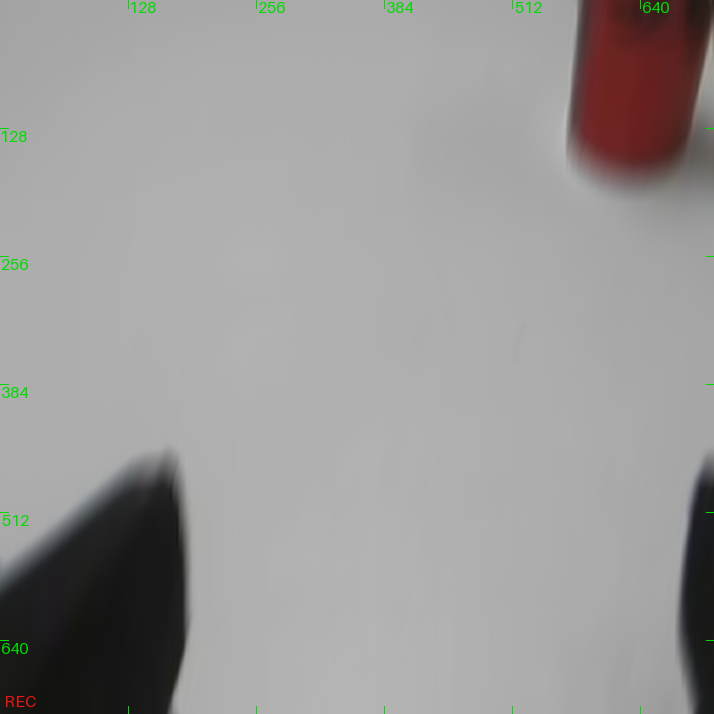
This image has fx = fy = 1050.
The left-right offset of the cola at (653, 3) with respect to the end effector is 9.2 cm right.
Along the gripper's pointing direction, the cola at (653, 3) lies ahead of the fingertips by 32.4 cm.
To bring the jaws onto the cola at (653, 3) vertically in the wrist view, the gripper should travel 2.4 cm up.
